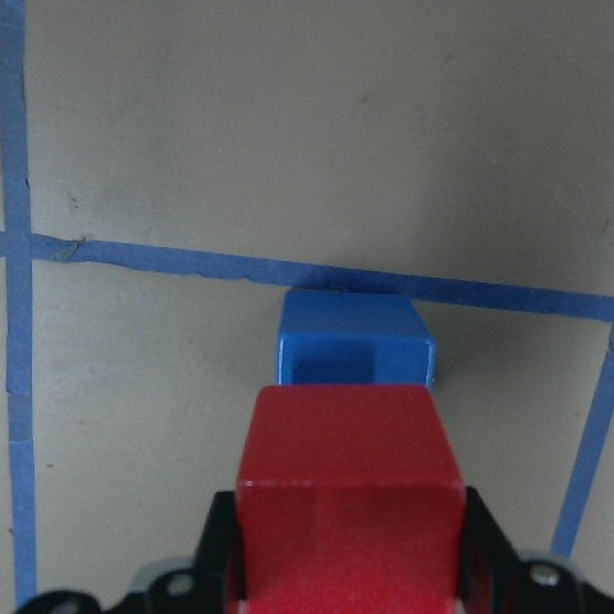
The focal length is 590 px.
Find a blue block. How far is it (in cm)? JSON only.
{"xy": [354, 340], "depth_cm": 18.4}
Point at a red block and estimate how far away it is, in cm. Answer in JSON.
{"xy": [349, 494], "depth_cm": 12.6}
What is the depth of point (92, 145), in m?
0.215
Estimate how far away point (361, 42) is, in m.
0.204
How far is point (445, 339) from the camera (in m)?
0.236
